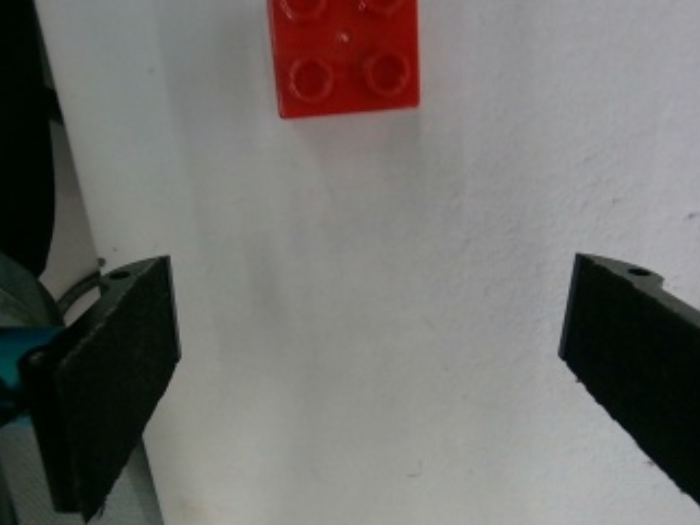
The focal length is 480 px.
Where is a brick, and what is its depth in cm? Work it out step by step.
Position in the image: (344, 53)
Edges: (274, 59), (416, 54)
Size in the image = √((416 - 274)² + (59 - 54)²) = 142 px
Real size ≈ 3.0 cm
Distance from the camera = focal length · real size / size in the image = 480 · 3.0 / 142 = 10.1 cm
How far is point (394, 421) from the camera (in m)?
0.175
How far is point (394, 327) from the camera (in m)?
0.164
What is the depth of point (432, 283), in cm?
16.0
